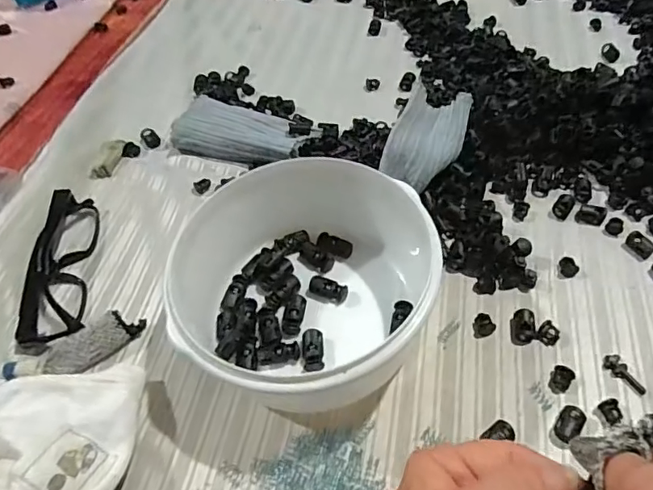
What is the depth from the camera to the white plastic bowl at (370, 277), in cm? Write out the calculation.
Edges: (163, 284), (441, 284)
Real size parallel to the image plane ≈ 17.9 cm
Size in the image = 441 - 163 = 278 px
Focal length ≈ 520 px
Depth = focal length * real size / size in the image = 520 * 17.9 / 278 = 33.5 cm
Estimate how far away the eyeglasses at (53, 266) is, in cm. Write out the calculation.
Edges: (70, 189), (41, 346)
Real size parallel to the image plane ≈ 12.0 cm
Size in the image = sqrt((70 - 41)^2 + (346 - 189)^2) = 160 px
Depth = focal length * real size / size in the image = 520 * 12.0 / 160 = 39.0 cm
